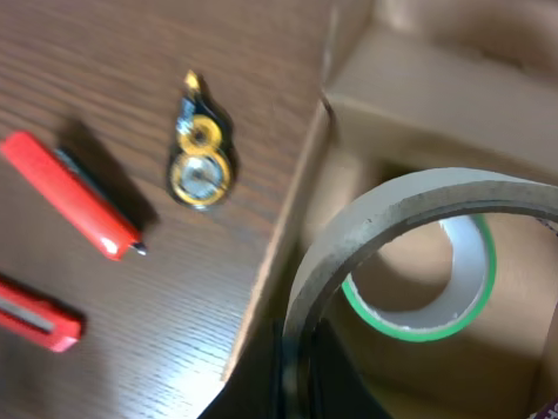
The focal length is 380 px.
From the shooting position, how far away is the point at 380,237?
0.252 ft

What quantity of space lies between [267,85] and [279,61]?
2.0 centimetres

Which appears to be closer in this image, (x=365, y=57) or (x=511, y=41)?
(x=365, y=57)

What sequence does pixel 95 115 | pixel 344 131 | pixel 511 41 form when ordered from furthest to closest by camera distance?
1. pixel 95 115
2. pixel 511 41
3. pixel 344 131

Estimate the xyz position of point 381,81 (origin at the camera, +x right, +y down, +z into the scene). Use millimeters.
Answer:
(52, -64, 189)

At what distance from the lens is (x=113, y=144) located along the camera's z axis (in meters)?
0.288

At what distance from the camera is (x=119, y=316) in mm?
274

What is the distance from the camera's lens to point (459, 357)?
247 millimetres

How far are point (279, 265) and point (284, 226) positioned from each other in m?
0.031

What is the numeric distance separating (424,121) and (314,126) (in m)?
0.051

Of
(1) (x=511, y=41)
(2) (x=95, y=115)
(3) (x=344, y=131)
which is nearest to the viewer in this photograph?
(3) (x=344, y=131)

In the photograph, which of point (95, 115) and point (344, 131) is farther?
point (95, 115)

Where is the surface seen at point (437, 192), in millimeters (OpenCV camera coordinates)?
(31, -3, 73)

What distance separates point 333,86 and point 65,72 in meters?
0.227

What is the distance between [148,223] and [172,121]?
76mm

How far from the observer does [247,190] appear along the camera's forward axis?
27.4 centimetres

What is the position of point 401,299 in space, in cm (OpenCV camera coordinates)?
(8.4, 6.1, 25.5)

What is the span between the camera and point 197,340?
0.876ft

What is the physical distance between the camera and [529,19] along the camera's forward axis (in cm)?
23.8

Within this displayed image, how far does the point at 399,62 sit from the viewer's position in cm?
21.2

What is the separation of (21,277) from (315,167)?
233mm

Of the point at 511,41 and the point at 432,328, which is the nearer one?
the point at 432,328

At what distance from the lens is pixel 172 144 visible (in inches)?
11.15
